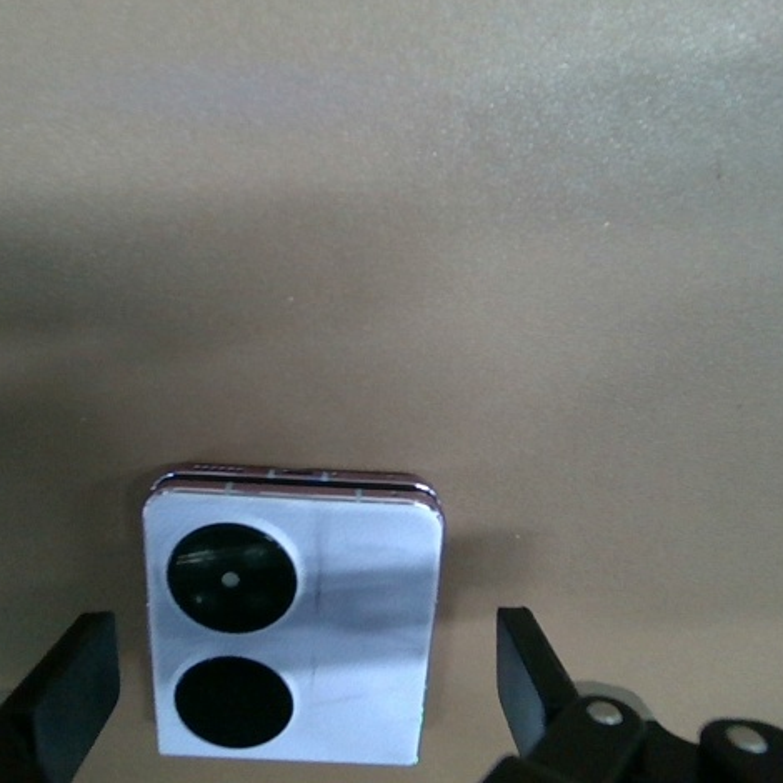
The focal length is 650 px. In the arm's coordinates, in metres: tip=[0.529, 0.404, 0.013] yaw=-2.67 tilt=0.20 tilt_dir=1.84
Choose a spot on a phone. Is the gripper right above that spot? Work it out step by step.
Phone: pixel (299, 642)
Where the gripper would land: (308, 620)
Gap right in the image ~ -0.002 m
Gap up in the image ~ -0.002 m
Image right, in the arm's axes = (cos(yaw), sin(yaw)) = (cos(-2.67), sin(-2.67)) = (-0.891, -0.454)
Image up, in the arm's axes = (-sin(yaw), cos(yaw)) = (0.454, -0.891)
Move = gap right * image right + gap up * image up = -0.002 * (-0.891, -0.454) + (-0.002) * (0.454, -0.891) = (0.001, 0.003) m
Target = tip + move = (0.529, 0.404) + (0.001, 0.003) = (0.530, 0.407) m
Length of the move = sqrt(0.001**2 + 0.003**2) = 0.003 m
Lined up (within 0.02 m)? 0.003 < 0.02, so yes
